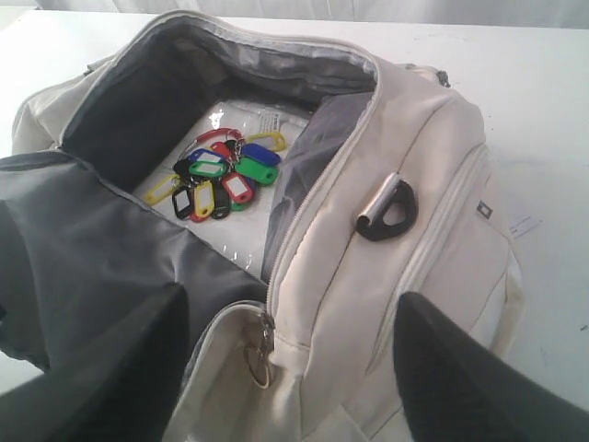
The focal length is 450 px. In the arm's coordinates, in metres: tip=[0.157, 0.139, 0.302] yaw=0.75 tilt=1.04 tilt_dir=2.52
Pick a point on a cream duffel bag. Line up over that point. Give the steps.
Cream duffel bag: at (405, 266)
Spot straight below the gripper: below the picture
Offset right in the picture: about 0.029 m
Offset up in the picture: about 0.088 m
Picture right, in the arm's axes = (cos(yaw), sin(yaw)) = (cos(0.75), sin(0.75)) = (0.732, 0.682)
Picture up, in the arm's axes = (-sin(yaw), cos(yaw)) = (-0.682, 0.732)
Move = offset right * picture right + offset up * picture up = 0.029 * (0.732, 0.682) + 0.088 * (-0.682, 0.732) = (-0.039, 0.084) m
Goal = tip + move = (0.157, 0.139) + (-0.039, 0.084) = (0.118, 0.223) m
Length of the move = sqrt((-0.039)^2 + 0.084^2) = 0.093 m
Lined up already (within 0.02 m)? 0.093 >= 0.02, so no
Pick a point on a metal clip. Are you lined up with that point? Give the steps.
Metal clip: at (386, 211)
Spot straight below the gripper: below the picture
Offset right in the picture: about 0.023 m
Offset up in the picture: about 0.125 m
Picture right, in the arm's axes = (cos(yaw), sin(yaw)) = (cos(0.75), sin(0.75)) = (0.732, 0.682)
Picture up, in the arm's axes = (-sin(yaw), cos(yaw)) = (-0.682, 0.732)
Move = offset right * picture right + offset up * picture up = 0.023 * (0.732, 0.682) + 0.125 * (-0.682, 0.732) = (-0.068, 0.107) m
Goal = tip + move = (0.157, 0.139) + (-0.068, 0.107) = (0.089, 0.246) m
Length of the move = sqrt((-0.068)^2 + 0.107^2) = 0.127 m
Lined up (within 0.02 m)? 0.127 >= 0.02, so no
